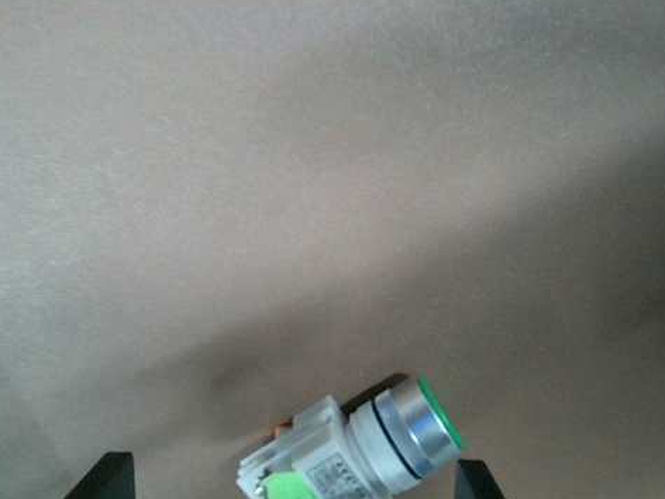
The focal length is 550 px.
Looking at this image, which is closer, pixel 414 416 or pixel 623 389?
pixel 414 416

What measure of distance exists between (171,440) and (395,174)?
110 mm

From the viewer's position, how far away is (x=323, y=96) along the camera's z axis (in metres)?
0.155

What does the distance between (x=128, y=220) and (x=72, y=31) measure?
5.2 cm

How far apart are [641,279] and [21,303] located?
0.191 metres

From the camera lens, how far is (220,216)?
160mm

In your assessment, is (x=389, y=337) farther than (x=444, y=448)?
Yes

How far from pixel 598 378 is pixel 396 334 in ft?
0.225

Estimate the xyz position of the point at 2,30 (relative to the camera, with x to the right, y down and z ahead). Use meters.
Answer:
(-0.089, -0.059, 0.149)

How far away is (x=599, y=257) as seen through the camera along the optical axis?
0.168m

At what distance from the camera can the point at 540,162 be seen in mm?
162

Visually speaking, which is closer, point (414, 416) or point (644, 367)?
point (414, 416)

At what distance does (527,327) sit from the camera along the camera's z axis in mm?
171

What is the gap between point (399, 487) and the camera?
0.152 metres

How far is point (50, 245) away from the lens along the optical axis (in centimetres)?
16.0

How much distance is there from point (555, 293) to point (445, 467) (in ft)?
0.223

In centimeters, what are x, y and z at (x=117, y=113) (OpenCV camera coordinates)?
(-6.0, -3.8, 15.4)

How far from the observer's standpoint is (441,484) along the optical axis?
180 mm

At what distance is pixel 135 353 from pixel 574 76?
0.153 m

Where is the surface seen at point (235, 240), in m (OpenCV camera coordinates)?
(-0.028, -0.002, 0.162)

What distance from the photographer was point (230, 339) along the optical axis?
167mm
